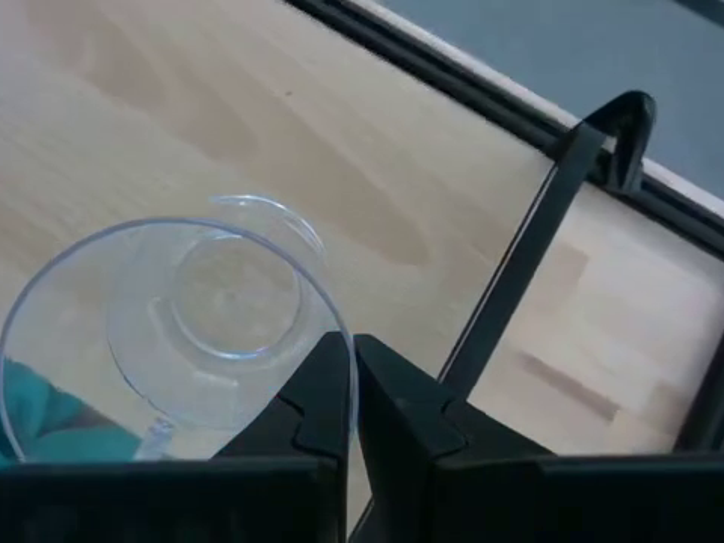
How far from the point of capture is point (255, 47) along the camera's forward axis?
0.717 feet

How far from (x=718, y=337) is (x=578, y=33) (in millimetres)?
1219

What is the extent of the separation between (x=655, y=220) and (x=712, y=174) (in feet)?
3.906

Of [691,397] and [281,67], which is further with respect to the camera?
[691,397]

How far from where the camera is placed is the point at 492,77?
391 millimetres

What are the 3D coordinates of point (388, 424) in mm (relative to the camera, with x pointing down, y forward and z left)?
(25, 80, -4)

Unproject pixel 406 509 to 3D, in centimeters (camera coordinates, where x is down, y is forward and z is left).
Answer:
(3.5, 7.4, -0.6)

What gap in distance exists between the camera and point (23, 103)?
20.1cm

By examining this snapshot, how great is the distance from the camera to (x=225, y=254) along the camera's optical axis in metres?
0.190

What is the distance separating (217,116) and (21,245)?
10.0 centimetres

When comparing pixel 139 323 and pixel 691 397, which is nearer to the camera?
pixel 139 323

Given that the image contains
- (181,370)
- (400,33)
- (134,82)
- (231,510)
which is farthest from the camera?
(400,33)

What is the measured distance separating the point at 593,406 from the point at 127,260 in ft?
1.121

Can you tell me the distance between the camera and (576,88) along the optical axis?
1.337m

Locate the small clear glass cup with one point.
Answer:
(180, 335)

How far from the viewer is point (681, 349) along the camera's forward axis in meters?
0.395

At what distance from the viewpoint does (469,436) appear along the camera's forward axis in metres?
0.065

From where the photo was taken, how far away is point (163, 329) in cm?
18.7
